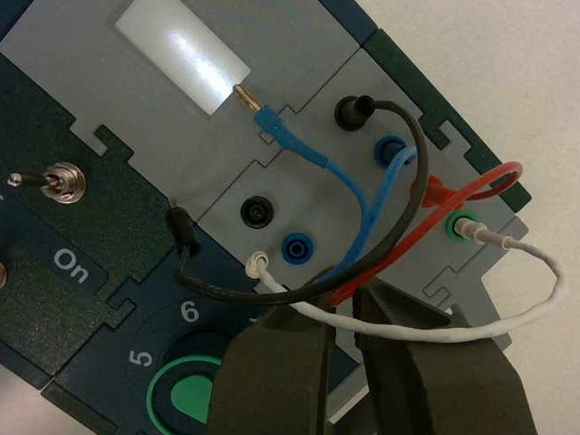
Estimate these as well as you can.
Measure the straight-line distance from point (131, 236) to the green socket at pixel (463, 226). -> 0.139 metres
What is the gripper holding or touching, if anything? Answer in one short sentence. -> The dark gripper fingers are close to a bundle of wires, but it isn't clear whether they are gripping any of them.
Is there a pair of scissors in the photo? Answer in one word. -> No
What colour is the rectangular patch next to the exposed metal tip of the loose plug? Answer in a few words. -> Shiny white
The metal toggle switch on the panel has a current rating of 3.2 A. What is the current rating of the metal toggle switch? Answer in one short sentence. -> The metal toggle switch is rated at 3.2 A.
